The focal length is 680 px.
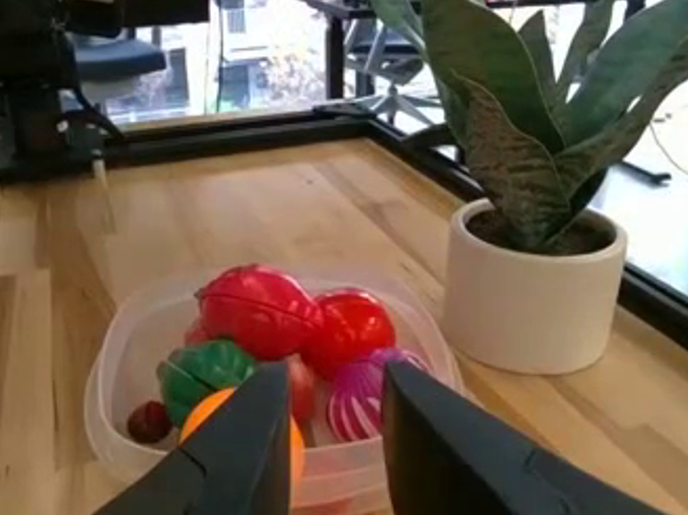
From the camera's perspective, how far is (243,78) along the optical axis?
11.187ft

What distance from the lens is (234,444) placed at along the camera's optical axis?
0.244 ft

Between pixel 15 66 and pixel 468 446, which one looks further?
pixel 15 66

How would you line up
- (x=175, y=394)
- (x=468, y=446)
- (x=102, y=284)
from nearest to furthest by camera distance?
(x=468, y=446), (x=175, y=394), (x=102, y=284)

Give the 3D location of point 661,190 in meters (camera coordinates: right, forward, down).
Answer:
(1.433, 3.271, -0.305)

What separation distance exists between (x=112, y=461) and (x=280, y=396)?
0.245 metres

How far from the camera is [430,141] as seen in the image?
74.2 cm

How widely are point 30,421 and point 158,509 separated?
0.333m

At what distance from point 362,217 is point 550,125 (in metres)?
0.273

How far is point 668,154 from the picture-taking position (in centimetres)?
364.1

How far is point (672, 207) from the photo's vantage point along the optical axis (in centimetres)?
310.1

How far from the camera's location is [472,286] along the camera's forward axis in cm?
40.4

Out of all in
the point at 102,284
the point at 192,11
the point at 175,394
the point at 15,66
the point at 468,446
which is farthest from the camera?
the point at 192,11

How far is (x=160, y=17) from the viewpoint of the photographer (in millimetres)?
1131

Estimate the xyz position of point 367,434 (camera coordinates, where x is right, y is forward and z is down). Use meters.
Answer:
(0.009, 0.303, 0.078)

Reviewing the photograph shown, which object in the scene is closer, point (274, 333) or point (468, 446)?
point (468, 446)

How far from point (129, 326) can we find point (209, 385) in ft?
0.253

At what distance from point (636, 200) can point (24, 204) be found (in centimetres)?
300.4

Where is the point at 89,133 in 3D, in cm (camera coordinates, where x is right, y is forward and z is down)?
(-27.7, 72.3, -13.5)

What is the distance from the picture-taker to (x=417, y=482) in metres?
0.086

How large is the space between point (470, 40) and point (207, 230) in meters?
0.313

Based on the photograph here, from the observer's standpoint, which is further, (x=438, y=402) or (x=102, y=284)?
(x=102, y=284)

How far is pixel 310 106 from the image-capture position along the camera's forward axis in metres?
0.867
